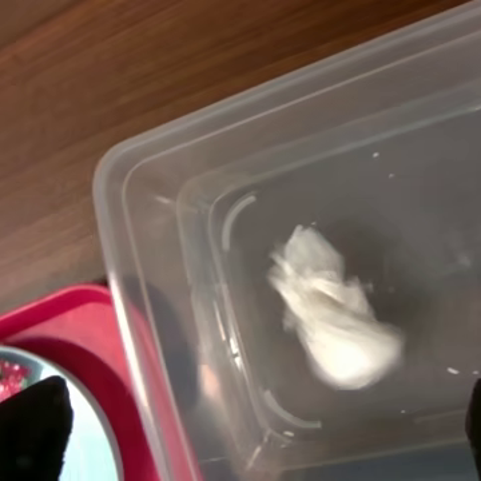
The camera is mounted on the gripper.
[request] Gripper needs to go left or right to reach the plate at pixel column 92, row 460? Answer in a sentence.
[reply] Relative to my fingers, the plate is on my left.
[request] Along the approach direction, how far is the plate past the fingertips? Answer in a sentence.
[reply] Looking down the gripper's axis, the fingertips are behind the plate by 0.122 m.
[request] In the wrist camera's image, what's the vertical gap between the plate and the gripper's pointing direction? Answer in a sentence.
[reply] To bring the jaws onto the plate vertically in the wrist view, the gripper should travel 0.176 m down.
